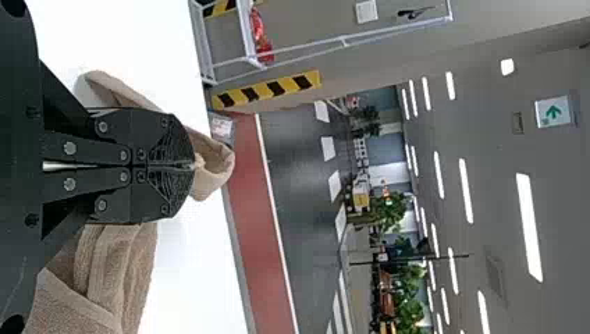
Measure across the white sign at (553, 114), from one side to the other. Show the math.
True span: about 21.5 cm
Edge pixels: (551, 99), (556, 125)
Apparent span = sqrt((556 - 551)^2 + (125 - 99)^2) = 26 px
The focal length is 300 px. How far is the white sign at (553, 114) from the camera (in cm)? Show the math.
Distance = focal length * true span / apparent span = 300 * 21.5 / 26 = 248.1 cm
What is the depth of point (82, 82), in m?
0.309
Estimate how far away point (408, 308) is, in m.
9.826
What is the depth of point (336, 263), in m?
5.912
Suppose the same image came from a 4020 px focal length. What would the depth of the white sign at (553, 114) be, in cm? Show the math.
Distance = focal length * true span / apparent span = 4020 * 21.5 / 26 = 3324.2 cm
